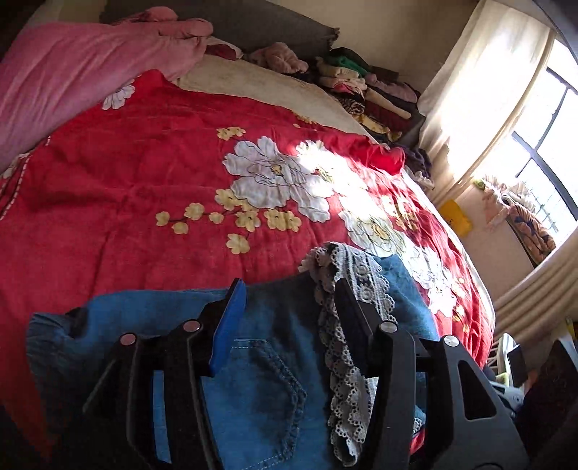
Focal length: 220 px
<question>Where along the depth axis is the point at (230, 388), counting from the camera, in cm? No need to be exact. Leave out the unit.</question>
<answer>11</answer>
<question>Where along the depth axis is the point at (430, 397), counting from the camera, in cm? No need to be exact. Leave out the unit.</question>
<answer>5</answer>
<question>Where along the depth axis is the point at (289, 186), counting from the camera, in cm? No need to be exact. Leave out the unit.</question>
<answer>29</answer>
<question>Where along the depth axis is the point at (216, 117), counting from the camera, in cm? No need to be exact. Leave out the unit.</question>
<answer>34</answer>
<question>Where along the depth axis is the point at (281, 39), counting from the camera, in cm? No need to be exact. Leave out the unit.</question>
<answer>132</answer>
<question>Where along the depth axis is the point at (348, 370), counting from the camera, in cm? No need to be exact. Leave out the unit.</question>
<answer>14</answer>
